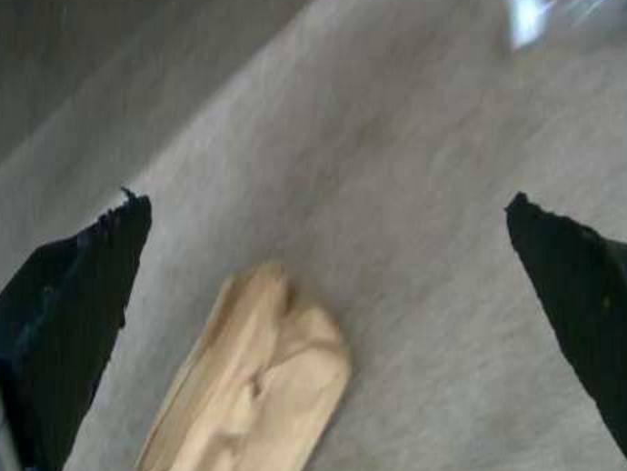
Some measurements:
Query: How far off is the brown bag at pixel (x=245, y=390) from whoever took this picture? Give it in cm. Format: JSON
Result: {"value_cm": 26.8}
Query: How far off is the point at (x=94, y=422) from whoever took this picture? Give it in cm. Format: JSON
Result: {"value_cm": 35.6}
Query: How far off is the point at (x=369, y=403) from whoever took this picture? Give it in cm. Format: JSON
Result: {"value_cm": 31.0}
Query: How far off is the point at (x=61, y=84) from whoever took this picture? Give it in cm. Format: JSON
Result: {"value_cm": 49.8}
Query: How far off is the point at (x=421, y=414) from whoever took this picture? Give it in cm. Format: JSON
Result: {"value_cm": 29.9}
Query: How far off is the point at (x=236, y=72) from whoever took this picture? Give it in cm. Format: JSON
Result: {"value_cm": 43.1}
